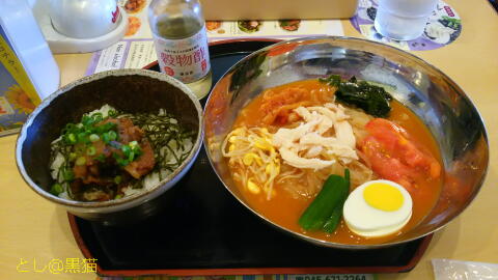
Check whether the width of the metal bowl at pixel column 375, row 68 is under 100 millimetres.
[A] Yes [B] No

B

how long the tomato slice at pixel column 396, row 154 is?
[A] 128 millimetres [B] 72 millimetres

B

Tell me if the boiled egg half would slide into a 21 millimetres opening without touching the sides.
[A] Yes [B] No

B

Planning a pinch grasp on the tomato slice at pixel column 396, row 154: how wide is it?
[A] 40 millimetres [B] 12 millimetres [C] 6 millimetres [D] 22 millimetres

A

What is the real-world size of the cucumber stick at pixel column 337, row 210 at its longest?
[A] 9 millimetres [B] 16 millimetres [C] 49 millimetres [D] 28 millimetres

C

